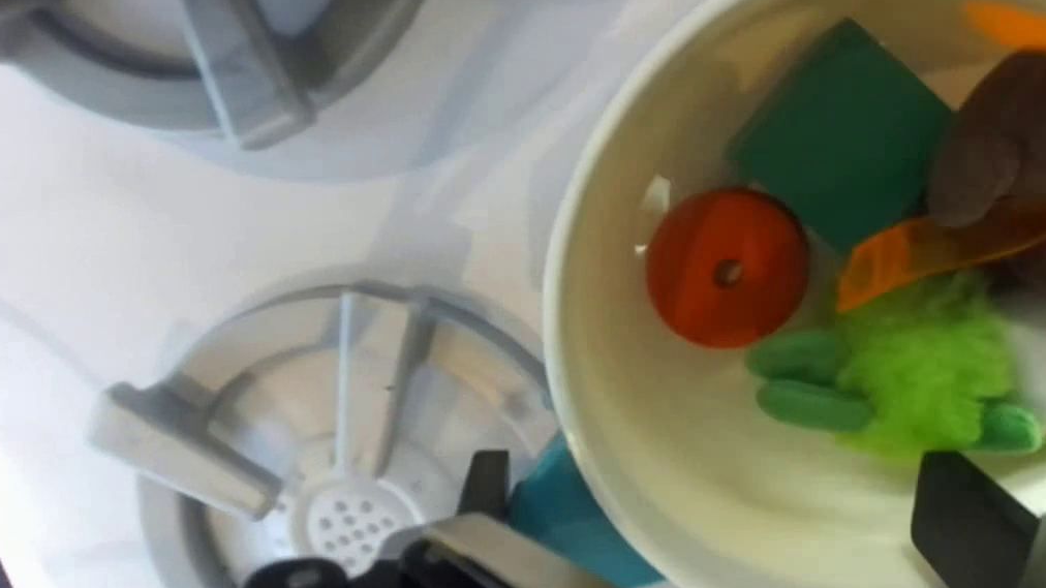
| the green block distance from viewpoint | 14.9 cm. |
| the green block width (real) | 3.6 cm. |
